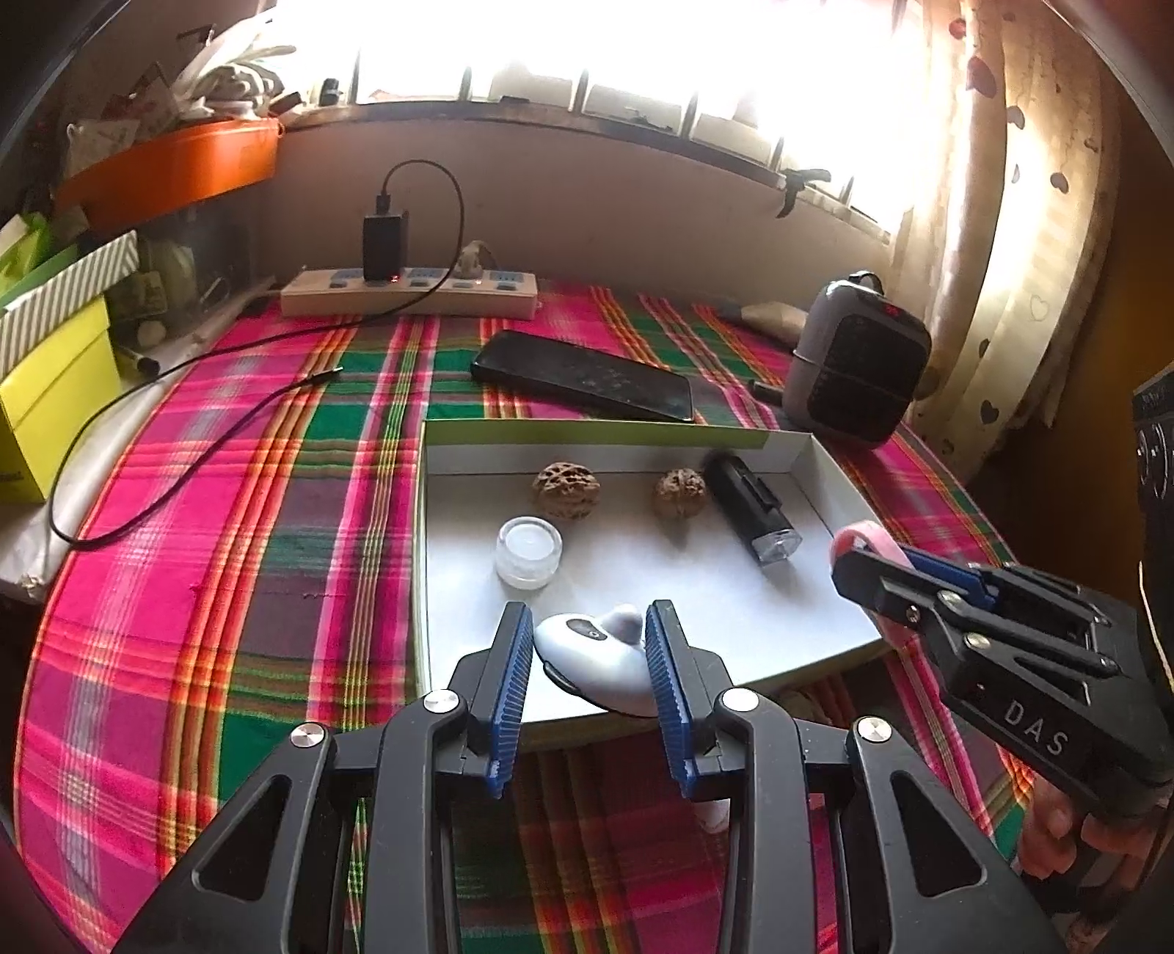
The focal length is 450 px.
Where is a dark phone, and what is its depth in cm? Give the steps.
Location: (605, 382)
Opposite edges: (481, 351), (692, 405)
Size in pixels = sqrt((692 - 481)^2 + (405 - 351)^2) = 218 px
Physical size ≈ 15.8 cm
Distance from the camera = focal length * physical size / size in pixels = 450 * 15.8 / 218 = 32.6 cm
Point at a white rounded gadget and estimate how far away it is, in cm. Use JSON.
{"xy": [593, 657], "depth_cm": 11.2}
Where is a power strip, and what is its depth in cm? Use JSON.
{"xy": [315, 293], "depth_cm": 33.3}
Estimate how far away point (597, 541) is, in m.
0.22
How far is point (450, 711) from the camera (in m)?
0.07
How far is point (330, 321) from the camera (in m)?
0.34
